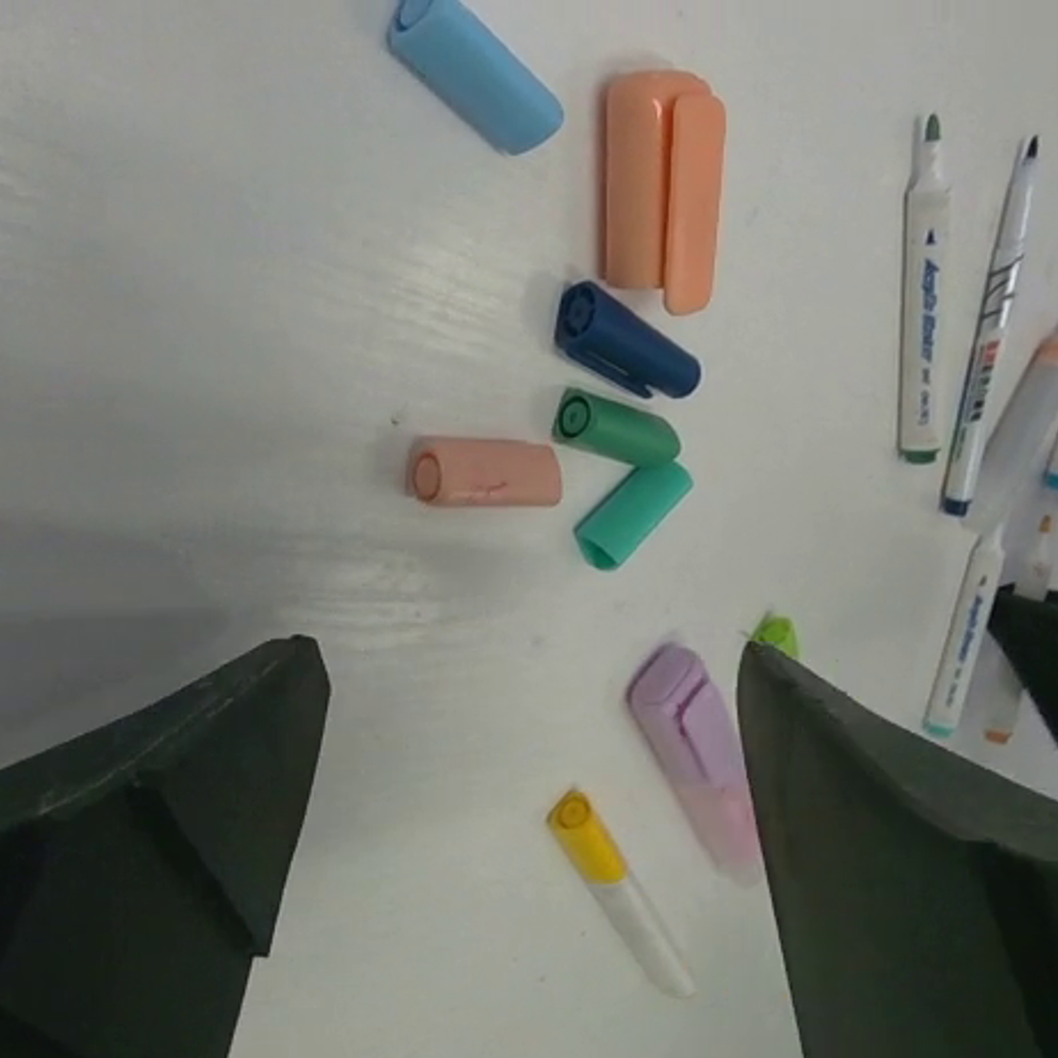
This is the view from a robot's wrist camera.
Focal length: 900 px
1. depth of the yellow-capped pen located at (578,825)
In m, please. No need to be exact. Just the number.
0.23
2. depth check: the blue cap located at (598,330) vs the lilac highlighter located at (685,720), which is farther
lilac highlighter
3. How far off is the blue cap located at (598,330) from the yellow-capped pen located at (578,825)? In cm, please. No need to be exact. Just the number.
13
